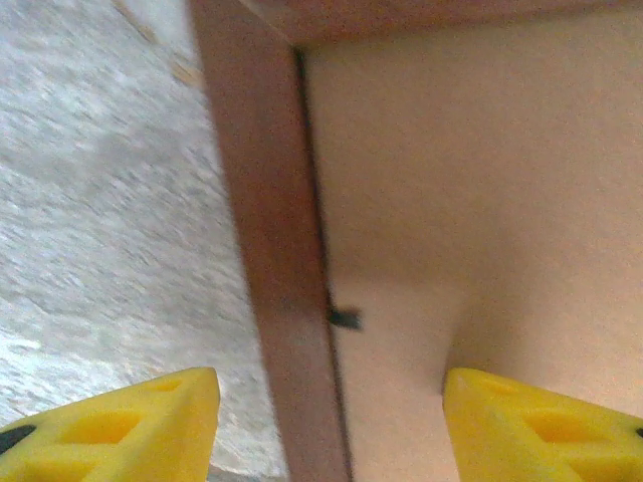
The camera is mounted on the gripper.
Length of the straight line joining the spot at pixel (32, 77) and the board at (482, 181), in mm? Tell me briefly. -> Best guess: 94 mm.
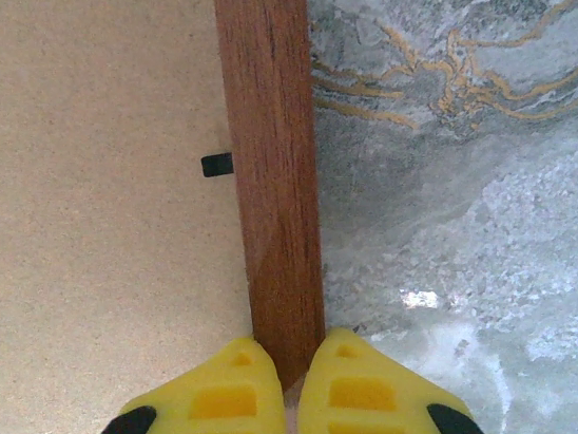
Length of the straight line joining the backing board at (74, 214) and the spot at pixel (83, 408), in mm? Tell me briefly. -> Best guess: 60 mm.
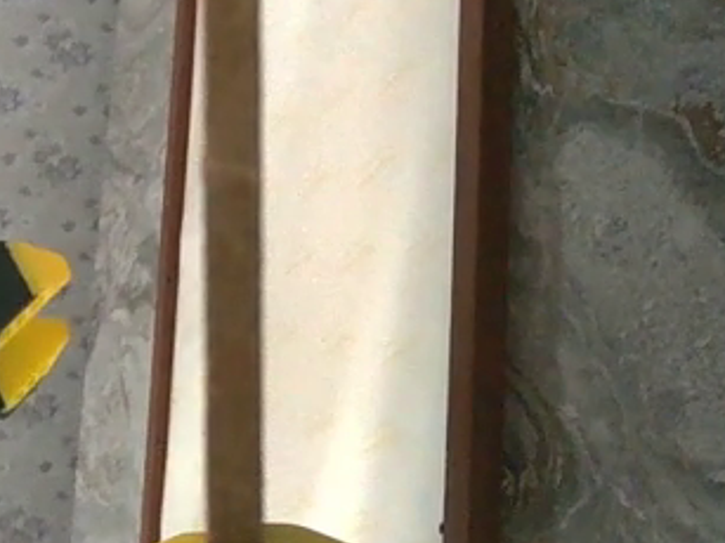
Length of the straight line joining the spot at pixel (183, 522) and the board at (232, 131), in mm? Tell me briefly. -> Best guess: 584 mm.
